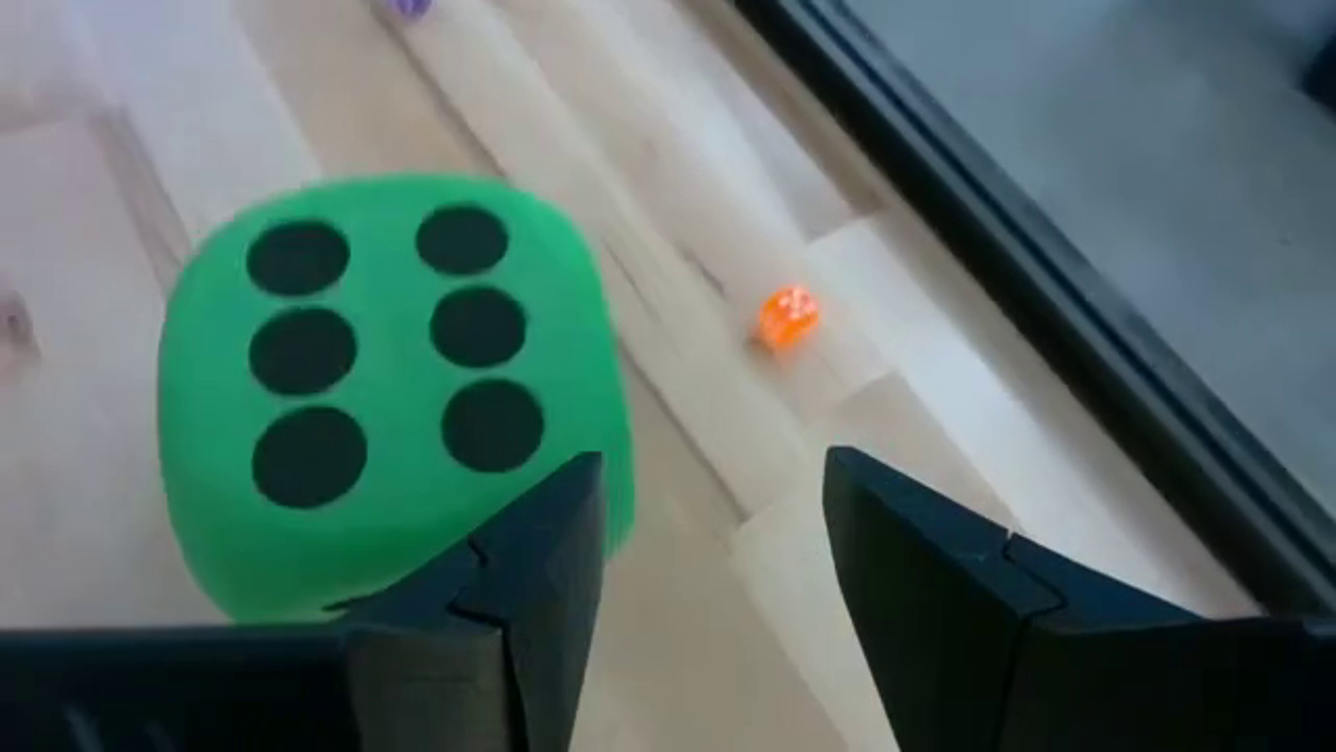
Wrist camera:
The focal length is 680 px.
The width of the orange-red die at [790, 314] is 22 mm.
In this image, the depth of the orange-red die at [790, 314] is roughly 217 mm.
